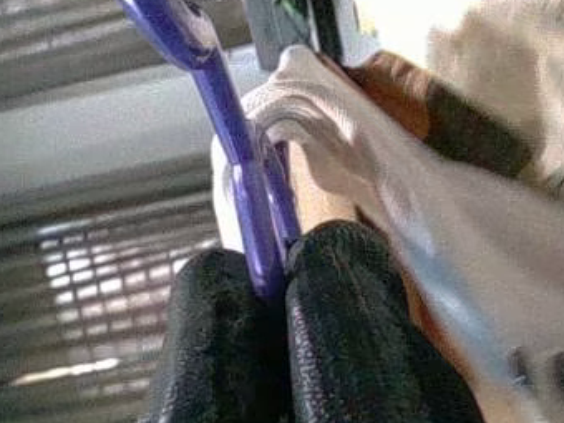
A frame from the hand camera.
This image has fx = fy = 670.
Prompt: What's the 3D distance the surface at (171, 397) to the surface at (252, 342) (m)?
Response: 0.012 m

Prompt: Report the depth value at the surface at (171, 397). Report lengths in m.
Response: 0.065 m

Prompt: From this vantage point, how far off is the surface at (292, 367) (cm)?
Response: 7.1 cm

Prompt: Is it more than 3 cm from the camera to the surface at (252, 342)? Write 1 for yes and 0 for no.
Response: 1

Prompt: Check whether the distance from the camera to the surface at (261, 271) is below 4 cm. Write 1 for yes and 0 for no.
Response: 0

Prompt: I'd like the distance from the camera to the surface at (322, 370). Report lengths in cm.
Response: 6.5 cm

